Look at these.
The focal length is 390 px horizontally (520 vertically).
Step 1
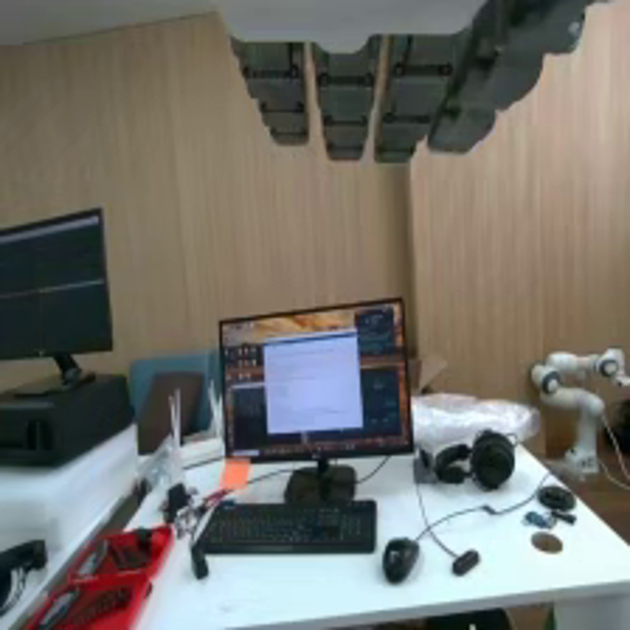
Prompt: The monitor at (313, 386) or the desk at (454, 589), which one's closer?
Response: the desk

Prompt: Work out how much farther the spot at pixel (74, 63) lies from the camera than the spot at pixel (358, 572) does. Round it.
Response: 1.7 m

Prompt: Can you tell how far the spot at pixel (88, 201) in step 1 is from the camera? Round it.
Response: 2.6 m

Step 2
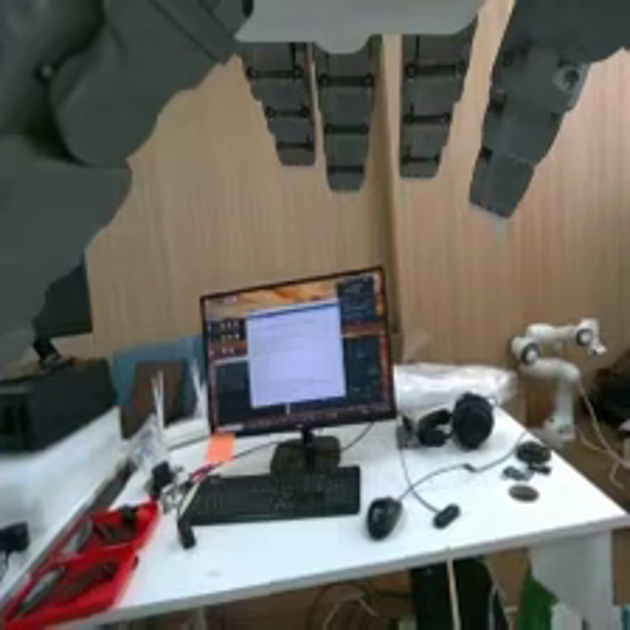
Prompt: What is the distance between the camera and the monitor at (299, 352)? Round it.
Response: 1.1 m

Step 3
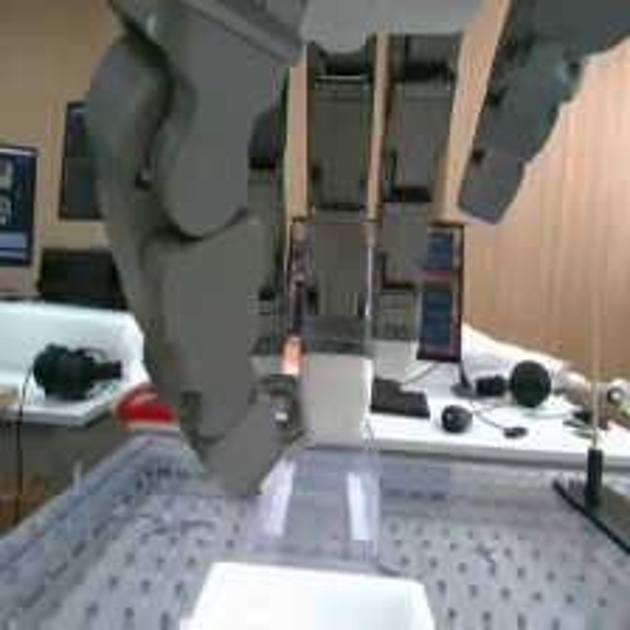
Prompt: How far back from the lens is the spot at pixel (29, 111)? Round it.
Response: 2.6 m

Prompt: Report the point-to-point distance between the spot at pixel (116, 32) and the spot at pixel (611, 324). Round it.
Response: 3.8 m

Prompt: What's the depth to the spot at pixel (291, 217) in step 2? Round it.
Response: 2.6 m

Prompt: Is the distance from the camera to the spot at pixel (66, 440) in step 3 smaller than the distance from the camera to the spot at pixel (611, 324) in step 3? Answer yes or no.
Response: yes

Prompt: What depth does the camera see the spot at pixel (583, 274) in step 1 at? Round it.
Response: 2.5 m

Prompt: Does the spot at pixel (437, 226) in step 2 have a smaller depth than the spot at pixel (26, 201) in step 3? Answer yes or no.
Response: no

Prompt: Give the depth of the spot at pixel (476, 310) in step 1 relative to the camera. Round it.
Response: 2.5 m

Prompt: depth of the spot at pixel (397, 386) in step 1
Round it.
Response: 1.0 m

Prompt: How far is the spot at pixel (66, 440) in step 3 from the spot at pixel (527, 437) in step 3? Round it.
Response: 1.0 m

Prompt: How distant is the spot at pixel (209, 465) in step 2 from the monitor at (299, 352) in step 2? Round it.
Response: 0.4 m

